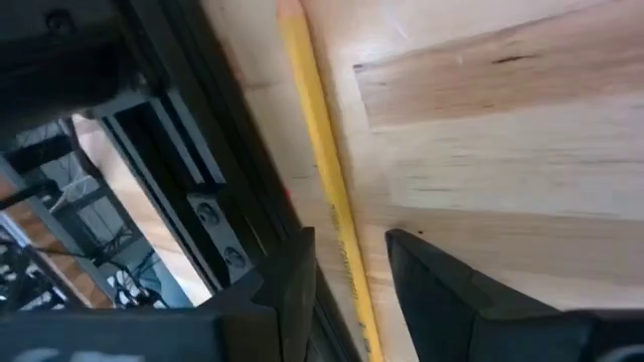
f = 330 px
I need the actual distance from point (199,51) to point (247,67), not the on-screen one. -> 0.6 in
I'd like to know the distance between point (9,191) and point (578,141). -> 47.5 in
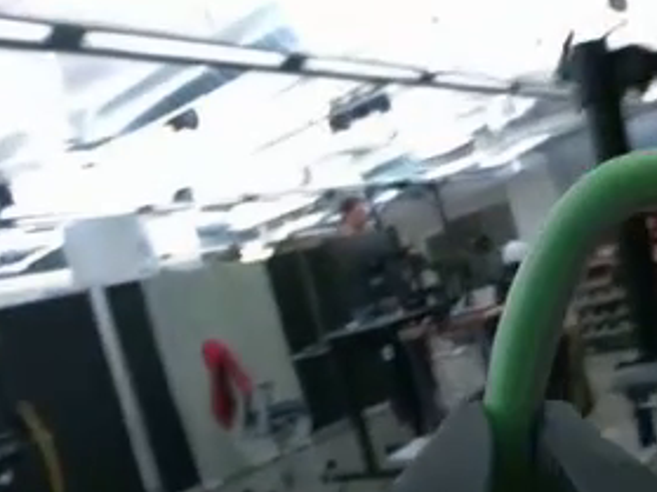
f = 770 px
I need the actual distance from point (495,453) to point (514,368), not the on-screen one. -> 0.5 in
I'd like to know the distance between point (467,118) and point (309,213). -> 45.5 in
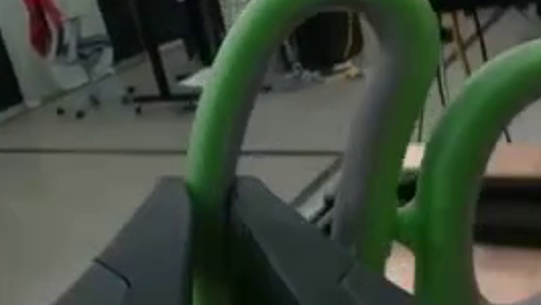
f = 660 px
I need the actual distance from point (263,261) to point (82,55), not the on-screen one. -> 180.5 in
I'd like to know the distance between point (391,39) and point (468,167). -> 0.9 in
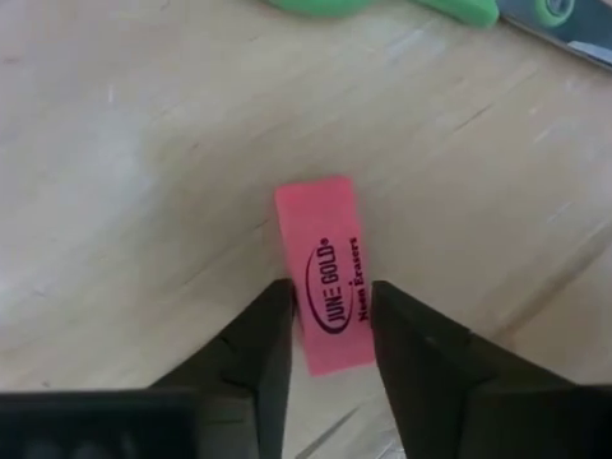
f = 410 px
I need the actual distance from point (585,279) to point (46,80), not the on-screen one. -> 6.0 in
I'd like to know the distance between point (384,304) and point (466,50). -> 2.7 in
